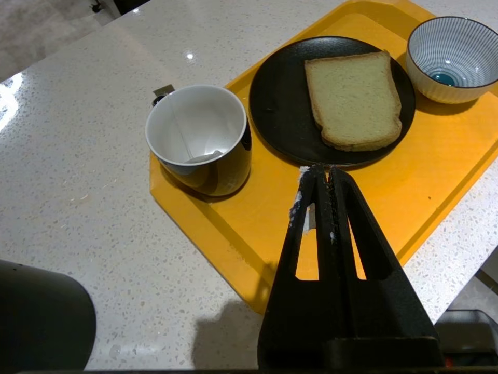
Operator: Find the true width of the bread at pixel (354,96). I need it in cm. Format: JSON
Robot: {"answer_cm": 10.3}
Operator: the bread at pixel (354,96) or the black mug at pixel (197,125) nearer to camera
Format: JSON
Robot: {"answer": "black mug"}
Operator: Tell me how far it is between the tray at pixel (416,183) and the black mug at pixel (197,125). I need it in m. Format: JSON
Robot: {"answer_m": 0.247}
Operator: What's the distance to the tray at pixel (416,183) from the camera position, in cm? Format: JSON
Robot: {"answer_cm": 37.8}
